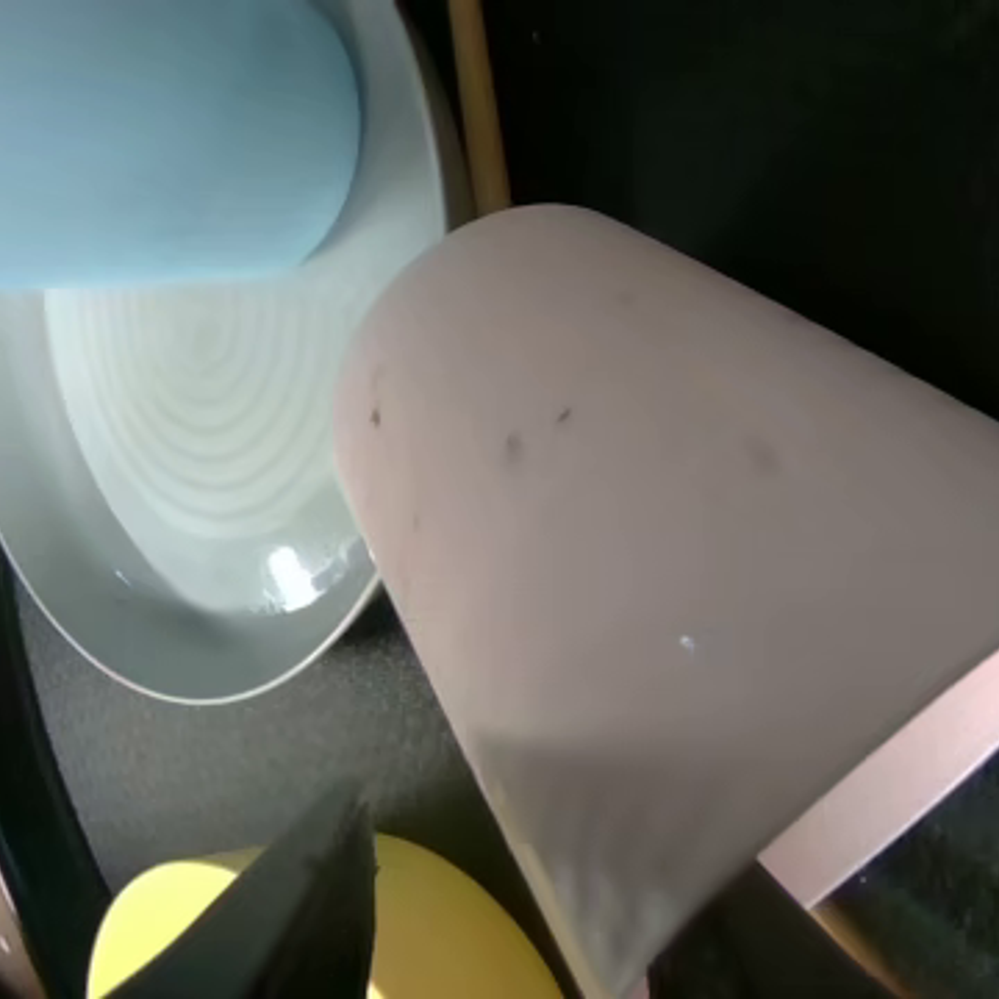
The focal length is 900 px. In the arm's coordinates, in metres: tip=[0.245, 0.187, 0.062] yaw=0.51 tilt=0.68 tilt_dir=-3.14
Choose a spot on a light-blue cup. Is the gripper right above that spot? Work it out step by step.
Light-blue cup: at (1, 142)
Going straight down, the gripper lands at: (749, 663)
Offset right in the picture ~ -0.073 m
Offset up in the picture ~ 0.079 m
Picture right, in the arm's axes = (cos(yaw), sin(yaw)) = (cos(0.51), sin(0.51)) = (0.873, 0.488)
Picture up, in the arm's axes = (-sin(yaw), cos(yaw)) = (-0.488, 0.873)
Move = offset right * picture right + offset up * picture up = -0.073 * (0.873, 0.488) + 0.079 * (-0.488, 0.873) = (-0.102, 0.033) m
Goal = tip + move = (0.245, 0.187) + (-0.102, 0.033) = (0.143, 0.220) m
Distance to move = sqrt((-0.102)**2 + 0.033**2) = 0.107 m
Lined up (within 0.02 m)? 0.107 >= 0.02, so no
